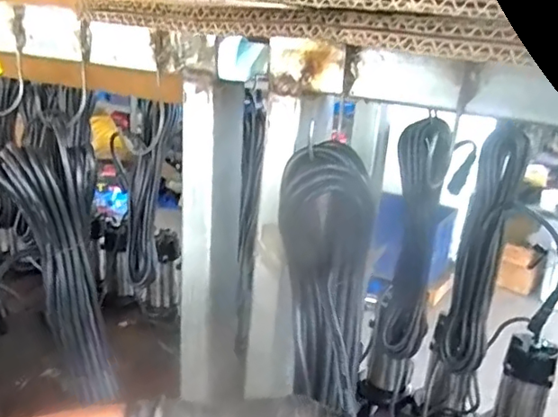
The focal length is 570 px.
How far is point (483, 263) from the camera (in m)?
0.76
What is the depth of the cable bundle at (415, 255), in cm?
82.0
